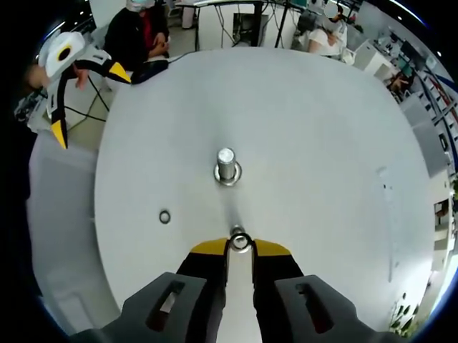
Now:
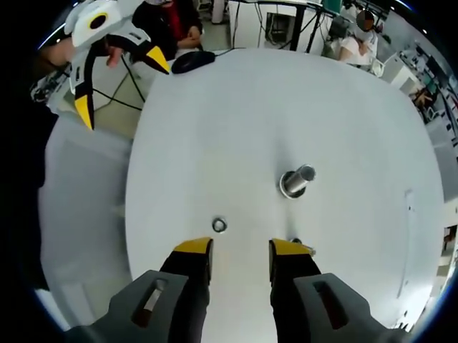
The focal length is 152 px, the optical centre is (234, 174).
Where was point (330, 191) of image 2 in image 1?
[275, 176]
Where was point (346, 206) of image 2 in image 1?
[297, 189]
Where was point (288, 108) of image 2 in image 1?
[230, 102]
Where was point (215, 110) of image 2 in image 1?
[163, 114]
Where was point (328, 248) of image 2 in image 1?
[281, 234]
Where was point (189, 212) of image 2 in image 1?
[142, 208]
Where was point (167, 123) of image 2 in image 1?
[124, 132]
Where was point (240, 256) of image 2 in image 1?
[188, 246]
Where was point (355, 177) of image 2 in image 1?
[307, 159]
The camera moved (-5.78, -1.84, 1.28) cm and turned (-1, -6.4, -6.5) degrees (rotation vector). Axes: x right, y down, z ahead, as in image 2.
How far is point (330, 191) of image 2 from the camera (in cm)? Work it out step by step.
Same point in image 1: (275, 176)
Lens distortion: too large to triangulate
Depth by eye ≈ 18.8 cm
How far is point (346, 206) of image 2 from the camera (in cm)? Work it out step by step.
Same point in image 1: (297, 189)
Lens distortion: too large to triangulate
Depth by eye ≈ 17.9 cm
